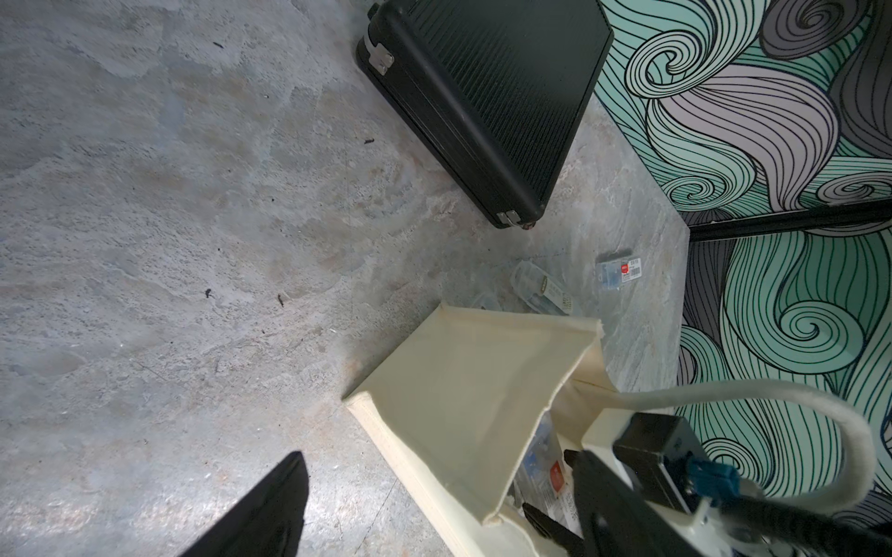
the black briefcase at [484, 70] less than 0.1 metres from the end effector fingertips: No
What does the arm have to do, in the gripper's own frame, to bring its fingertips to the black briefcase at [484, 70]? Right 0.038 metres, up 0.120 metres, forward 0.253 metres
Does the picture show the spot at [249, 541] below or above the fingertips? Below
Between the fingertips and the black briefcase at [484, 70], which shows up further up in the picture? The black briefcase at [484, 70]
